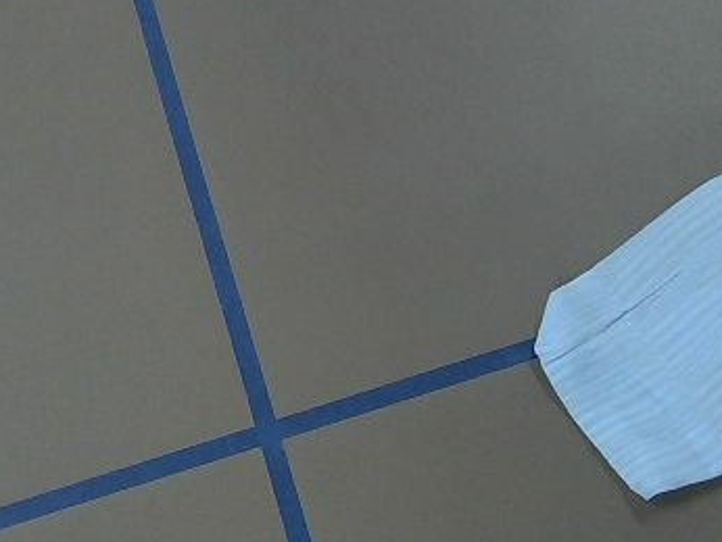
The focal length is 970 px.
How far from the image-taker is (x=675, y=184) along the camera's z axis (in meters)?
0.48

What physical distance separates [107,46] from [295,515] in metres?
0.27

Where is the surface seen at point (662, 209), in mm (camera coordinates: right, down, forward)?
(146, -29, 473)

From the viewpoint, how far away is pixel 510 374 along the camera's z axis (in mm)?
447

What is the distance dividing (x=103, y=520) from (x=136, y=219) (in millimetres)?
148

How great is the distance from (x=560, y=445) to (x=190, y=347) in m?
0.18

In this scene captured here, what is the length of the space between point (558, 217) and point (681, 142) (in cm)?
7.3

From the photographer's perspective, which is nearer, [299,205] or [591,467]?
[591,467]

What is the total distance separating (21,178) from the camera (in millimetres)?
499

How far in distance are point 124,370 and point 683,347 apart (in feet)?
0.86

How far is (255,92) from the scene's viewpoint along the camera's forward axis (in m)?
0.51

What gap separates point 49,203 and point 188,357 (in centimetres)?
11.2

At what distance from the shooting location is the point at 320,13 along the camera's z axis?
1.721 ft

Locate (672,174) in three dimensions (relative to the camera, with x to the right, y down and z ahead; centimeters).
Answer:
(15.2, -4.7, 47.9)

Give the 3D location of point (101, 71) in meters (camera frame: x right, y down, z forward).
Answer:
(-0.136, -0.104, 0.520)

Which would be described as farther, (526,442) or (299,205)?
(299,205)

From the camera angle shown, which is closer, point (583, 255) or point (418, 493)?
point (418, 493)

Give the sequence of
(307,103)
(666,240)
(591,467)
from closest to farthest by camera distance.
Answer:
1. (591,467)
2. (666,240)
3. (307,103)

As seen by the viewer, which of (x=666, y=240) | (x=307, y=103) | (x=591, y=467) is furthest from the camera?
(x=307, y=103)

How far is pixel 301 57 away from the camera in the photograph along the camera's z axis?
51.6 cm

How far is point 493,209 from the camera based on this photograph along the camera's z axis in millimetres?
478

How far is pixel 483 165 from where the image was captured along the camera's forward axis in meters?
0.49

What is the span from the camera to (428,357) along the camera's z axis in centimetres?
45.2
